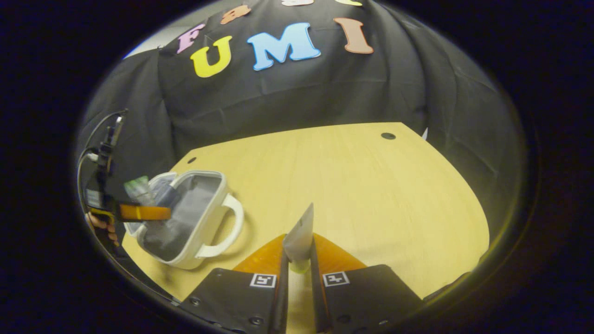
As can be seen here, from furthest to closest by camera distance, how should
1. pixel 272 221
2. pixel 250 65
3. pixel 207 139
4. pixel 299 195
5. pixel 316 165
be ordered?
pixel 207 139
pixel 250 65
pixel 316 165
pixel 299 195
pixel 272 221

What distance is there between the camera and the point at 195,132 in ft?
2.523

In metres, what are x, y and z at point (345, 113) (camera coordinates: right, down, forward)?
(0.219, -0.300, 0.616)

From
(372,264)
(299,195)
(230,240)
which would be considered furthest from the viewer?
(299,195)

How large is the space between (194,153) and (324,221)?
75.3 centimetres

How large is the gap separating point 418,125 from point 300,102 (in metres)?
0.638

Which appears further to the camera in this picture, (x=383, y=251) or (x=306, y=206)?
(x=306, y=206)

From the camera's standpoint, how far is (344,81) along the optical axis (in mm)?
521

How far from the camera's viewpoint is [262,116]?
67.6 centimetres

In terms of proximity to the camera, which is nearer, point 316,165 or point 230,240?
point 230,240

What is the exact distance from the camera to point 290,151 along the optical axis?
461 millimetres

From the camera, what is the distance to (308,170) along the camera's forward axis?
0.374 meters

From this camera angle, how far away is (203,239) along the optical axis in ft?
0.647

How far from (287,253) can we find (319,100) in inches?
26.23

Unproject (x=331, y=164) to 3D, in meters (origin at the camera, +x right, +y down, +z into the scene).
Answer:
(0.086, -0.018, 0.375)

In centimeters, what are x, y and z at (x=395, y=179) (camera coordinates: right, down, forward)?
(22.4, 2.3, 28.8)

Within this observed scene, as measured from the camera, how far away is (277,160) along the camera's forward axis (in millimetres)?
435

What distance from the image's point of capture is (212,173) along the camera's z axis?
0.326m

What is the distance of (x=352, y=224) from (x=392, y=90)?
2.262 ft

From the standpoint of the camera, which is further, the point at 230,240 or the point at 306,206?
the point at 306,206

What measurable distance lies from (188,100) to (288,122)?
2.242 ft

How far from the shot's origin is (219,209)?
256mm

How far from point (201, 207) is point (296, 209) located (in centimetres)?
24.5
